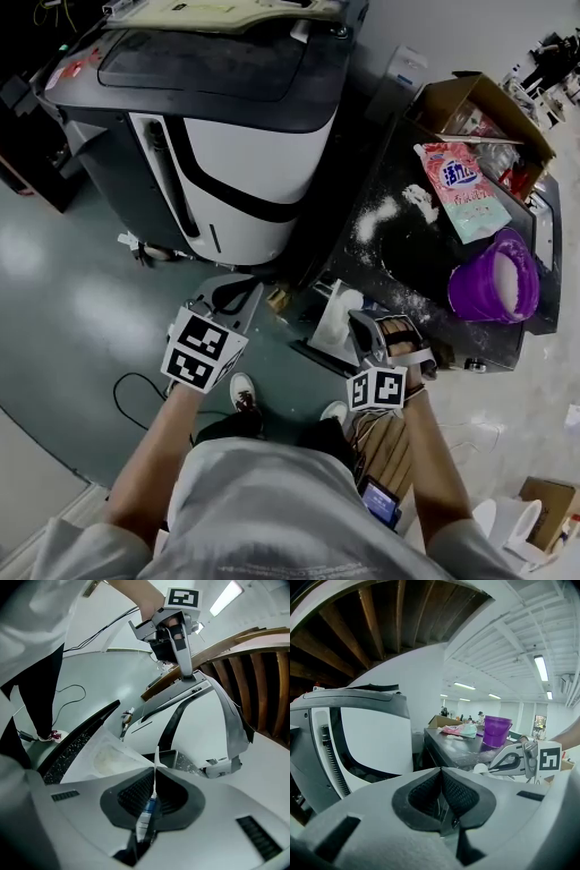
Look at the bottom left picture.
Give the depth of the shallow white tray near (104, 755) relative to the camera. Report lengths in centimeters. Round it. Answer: 13 cm
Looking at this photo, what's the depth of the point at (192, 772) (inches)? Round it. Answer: 7 in
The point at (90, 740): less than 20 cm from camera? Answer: Yes
